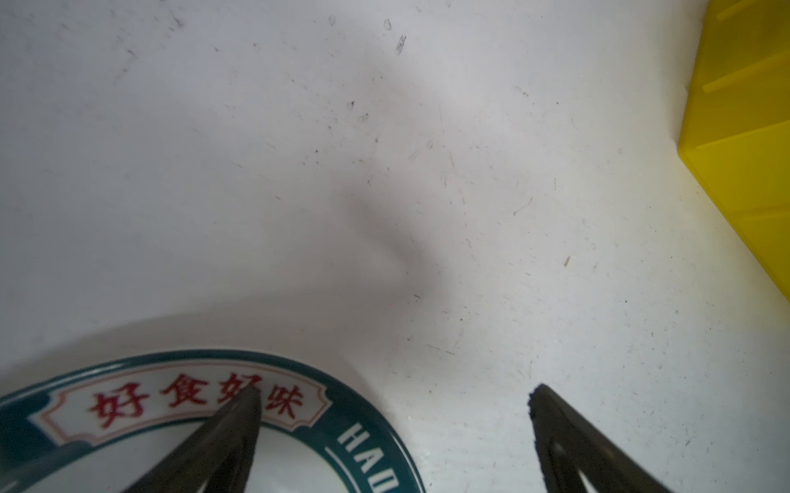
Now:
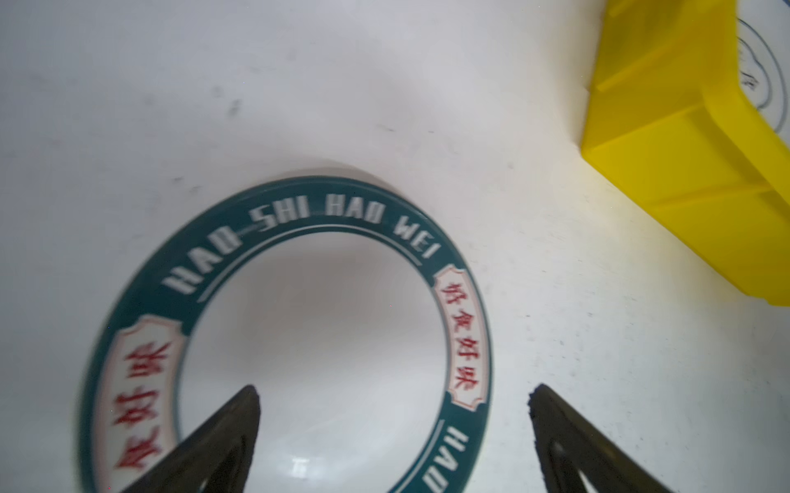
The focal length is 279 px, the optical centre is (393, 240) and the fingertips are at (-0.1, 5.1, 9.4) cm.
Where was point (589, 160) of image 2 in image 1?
[684, 160]
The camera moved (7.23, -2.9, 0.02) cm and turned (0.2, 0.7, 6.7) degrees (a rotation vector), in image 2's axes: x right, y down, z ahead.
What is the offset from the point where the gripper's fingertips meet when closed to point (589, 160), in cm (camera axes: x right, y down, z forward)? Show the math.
In image 1: (684, 160)
Lens distortion: small
With the camera's turn undone = (684, 160) rotated by (-0.2, -0.7, -6.7) degrees = (666, 129)
Shift in x = 666 − 589 = 77 px
Pixels from centre = 666 − 393 = 273 px
Depth = (focal length × move right − pixels from centre × move ahead) ÷ shift = (279 × 7.23 − 273 × 0.02) ÷ 77 = (2017.17 − 5.46) ÷ 77 = 2011.71 ÷ 77 = 26.1 cm
Right of the camera ≈ 18.4 cm
Down from the camera ≈ -7.0 cm
Offset = (right, down, depth) − fingertips = (18.4, -7.0, 26.1) − (-0.1, 5.1, 9.4) = (18.5, -12.1, 16.7) cm
Is that point where the fingertips would close? no
